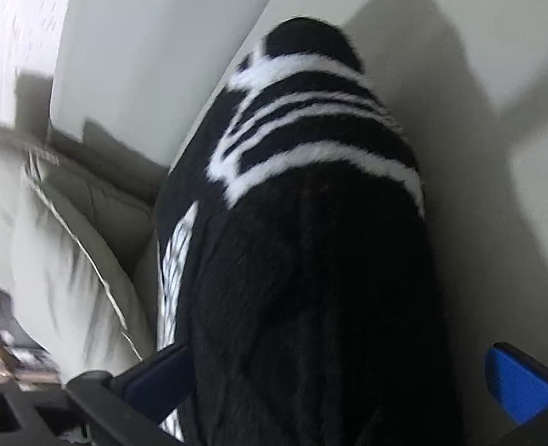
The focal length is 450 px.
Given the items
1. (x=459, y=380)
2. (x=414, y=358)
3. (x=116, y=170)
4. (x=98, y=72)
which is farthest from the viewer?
(x=116, y=170)

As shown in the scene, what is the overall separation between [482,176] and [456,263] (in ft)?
0.137

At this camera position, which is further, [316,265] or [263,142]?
[263,142]

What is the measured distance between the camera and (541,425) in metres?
0.060

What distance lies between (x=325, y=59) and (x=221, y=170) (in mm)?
76

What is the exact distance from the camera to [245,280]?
17.3 cm

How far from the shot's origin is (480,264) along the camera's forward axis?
0.591 feet

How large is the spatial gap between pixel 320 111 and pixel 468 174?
0.074 metres

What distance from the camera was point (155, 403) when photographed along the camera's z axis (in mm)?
107

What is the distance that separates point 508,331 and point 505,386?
0.225 feet

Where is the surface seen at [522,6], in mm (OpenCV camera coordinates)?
(114, -106, 172)

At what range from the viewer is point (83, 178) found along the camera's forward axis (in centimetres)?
77.8

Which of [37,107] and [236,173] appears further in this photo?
[37,107]

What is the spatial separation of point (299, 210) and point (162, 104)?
563 millimetres

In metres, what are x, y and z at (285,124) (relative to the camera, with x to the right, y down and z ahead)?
(0.005, -0.044, 0.197)

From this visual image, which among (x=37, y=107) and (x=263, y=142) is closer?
(x=263, y=142)

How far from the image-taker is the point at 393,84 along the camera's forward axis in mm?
255

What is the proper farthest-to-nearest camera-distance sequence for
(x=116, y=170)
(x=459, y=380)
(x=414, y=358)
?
(x=116, y=170), (x=459, y=380), (x=414, y=358)

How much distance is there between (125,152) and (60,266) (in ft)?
0.762

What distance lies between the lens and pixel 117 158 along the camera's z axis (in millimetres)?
799

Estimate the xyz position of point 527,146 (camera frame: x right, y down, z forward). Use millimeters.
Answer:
(105, -33, 164)

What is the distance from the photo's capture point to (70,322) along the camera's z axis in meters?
0.734

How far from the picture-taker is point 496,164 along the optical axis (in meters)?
0.179
